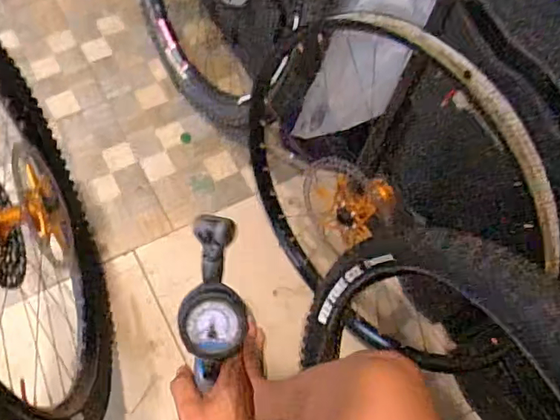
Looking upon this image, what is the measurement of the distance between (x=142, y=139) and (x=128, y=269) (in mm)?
335

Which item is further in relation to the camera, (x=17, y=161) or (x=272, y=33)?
(x=272, y=33)

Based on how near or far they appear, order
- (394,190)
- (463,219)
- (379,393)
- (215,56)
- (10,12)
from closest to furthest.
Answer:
(379,393), (463,219), (394,190), (215,56), (10,12)

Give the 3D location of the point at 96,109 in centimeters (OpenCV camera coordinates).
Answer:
(-45.8, -25.1, 124.7)

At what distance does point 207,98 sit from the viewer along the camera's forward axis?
1.233 meters

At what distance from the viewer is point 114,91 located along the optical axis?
4.178 feet

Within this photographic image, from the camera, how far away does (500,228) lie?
24.78 inches

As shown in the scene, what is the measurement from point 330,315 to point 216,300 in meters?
0.405

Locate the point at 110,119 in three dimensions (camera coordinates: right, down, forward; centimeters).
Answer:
(-41.8, -22.4, 123.6)

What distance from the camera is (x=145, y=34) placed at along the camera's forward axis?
53.02 inches

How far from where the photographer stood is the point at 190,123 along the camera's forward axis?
4.065ft

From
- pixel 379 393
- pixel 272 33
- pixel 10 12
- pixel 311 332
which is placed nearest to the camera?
pixel 379 393

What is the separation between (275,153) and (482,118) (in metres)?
0.604

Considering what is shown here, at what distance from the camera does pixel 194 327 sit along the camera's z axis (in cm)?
45.0

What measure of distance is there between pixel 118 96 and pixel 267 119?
45.6 centimetres

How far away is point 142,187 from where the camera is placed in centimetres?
115.3

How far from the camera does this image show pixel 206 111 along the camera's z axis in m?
1.243

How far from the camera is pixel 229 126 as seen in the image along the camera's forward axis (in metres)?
1.215

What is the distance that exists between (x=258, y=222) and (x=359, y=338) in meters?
0.316

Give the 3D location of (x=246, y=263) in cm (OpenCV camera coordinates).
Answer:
(-7.0, 11.1, 106.8)

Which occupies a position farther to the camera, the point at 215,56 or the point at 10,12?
the point at 10,12

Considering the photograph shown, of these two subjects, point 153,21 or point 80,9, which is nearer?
point 153,21

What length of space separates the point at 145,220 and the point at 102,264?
135 mm
